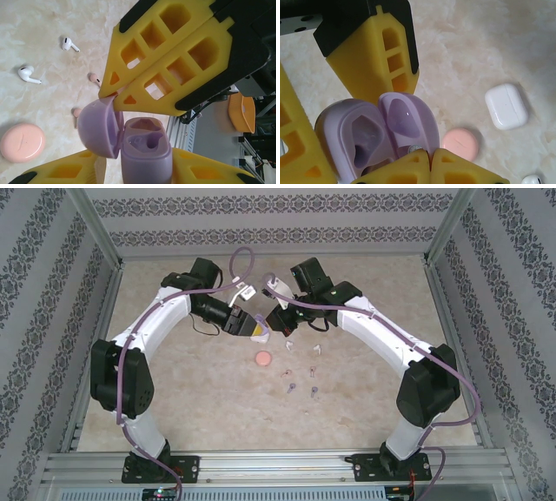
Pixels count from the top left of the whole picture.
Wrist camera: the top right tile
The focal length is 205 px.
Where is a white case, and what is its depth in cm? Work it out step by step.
Pixel: (506, 106)
Edge pixels: (499, 85), (514, 127)
Size in pixels = √((514 - 499)² + (127 - 85)²) = 45 px
True size ≈ 5.7 cm
Distance = focal length · true size / size in pixels = 205 · 5.7 / 45 = 26.0 cm
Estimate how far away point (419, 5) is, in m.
0.377
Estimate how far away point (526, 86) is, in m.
0.283
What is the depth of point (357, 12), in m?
0.090
